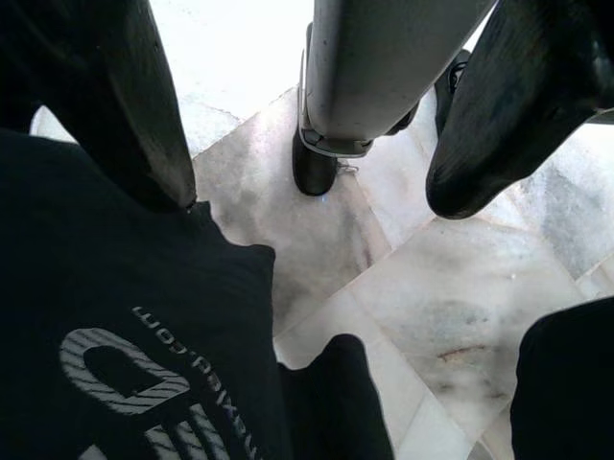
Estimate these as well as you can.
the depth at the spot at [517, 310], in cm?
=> 62.3 centimeters
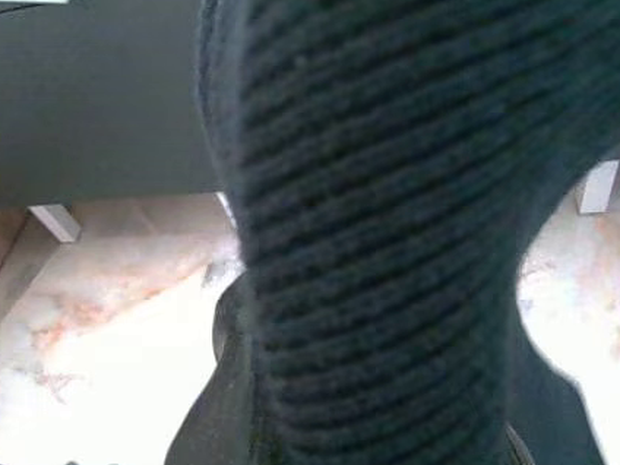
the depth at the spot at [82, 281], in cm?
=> 105.5 centimeters
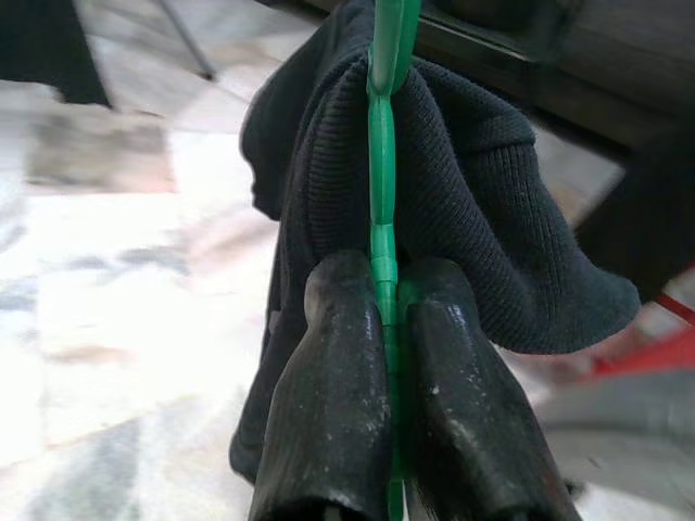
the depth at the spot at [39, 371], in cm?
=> 71.5 centimeters
